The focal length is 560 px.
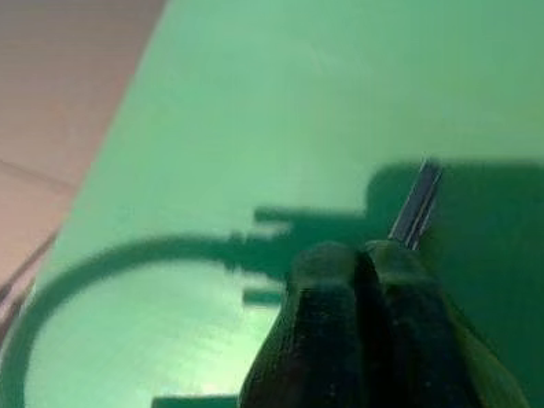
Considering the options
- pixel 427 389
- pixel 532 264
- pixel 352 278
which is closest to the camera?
pixel 427 389

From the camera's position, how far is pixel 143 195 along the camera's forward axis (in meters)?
0.130

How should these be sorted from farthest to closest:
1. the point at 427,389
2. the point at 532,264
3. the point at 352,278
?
the point at 532,264, the point at 352,278, the point at 427,389

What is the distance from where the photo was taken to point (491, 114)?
128 mm

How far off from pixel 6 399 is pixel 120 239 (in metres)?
0.042

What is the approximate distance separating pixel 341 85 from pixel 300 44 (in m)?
0.015

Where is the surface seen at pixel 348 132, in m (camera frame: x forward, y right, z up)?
(0.131, 0.018, 0.017)

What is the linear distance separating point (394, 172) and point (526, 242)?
33 millimetres

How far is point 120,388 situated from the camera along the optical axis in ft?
0.390

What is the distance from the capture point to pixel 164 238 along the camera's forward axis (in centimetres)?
12.7

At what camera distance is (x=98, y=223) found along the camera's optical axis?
0.420 ft

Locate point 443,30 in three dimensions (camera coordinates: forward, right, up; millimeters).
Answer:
(136, 43, 43)

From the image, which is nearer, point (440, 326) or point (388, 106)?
point (440, 326)

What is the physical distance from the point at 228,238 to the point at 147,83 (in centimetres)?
4.3

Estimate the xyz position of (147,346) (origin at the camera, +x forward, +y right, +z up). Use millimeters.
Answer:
(121, -27, -32)

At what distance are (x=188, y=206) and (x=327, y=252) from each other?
0.132 feet

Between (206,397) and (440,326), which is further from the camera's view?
(206,397)

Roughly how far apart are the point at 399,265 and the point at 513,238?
49mm

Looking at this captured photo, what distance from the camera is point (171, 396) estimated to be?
0.118 m

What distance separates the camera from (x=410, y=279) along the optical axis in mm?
76

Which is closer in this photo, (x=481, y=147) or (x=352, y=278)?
(x=352, y=278)

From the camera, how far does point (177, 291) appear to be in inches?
4.85

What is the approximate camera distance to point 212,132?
13.3 cm
